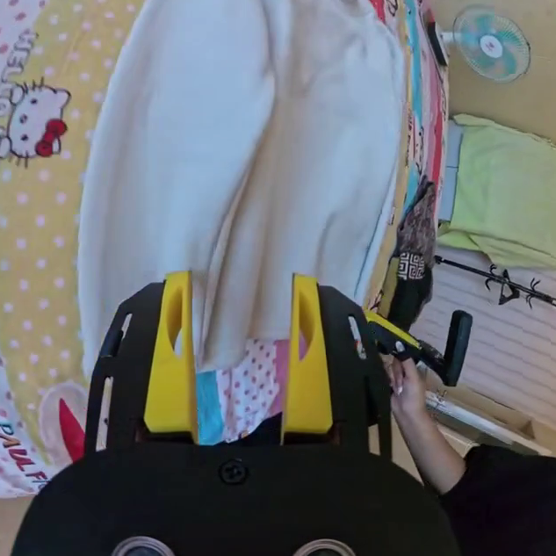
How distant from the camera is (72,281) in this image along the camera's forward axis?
132mm

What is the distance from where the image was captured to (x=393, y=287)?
636mm

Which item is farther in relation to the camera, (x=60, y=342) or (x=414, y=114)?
(x=414, y=114)

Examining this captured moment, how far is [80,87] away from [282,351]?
1.155 feet

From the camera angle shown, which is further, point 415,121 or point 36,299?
point 415,121

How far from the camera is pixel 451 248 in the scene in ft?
5.570

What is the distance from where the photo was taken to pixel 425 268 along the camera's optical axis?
0.693 metres

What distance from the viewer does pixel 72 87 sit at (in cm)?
9.2

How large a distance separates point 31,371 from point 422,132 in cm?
87.6

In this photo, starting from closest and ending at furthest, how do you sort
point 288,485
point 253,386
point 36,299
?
point 288,485 < point 36,299 < point 253,386

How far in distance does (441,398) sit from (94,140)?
195.9 centimetres

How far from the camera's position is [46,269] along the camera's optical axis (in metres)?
0.116

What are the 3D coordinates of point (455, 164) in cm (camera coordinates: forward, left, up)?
(135.6, -121.9, 74.9)

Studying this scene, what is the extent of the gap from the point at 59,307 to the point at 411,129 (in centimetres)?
71.5

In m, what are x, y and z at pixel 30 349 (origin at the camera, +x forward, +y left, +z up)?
(0.115, 0.174, -0.052)

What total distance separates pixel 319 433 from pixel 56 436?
234 millimetres

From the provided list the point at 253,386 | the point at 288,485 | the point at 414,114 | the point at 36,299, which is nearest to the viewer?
the point at 288,485

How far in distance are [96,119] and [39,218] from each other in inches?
2.90

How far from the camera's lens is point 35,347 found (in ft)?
0.386

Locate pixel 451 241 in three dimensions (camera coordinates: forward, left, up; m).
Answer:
(1.591, -1.286, 0.261)

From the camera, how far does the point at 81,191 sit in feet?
0.398

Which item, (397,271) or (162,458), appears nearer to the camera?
(162,458)

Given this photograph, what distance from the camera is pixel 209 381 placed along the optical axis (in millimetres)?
251
